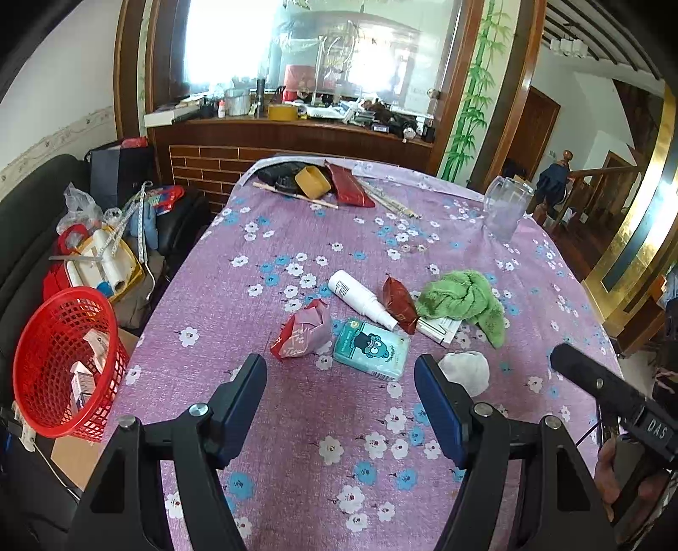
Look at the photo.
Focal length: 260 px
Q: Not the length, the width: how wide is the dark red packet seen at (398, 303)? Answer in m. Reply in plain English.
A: Somewhere near 0.031 m.
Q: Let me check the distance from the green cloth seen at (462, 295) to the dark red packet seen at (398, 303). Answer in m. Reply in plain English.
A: Approximately 0.084 m.
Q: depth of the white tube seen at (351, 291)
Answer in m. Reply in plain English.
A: I'd estimate 0.312 m.
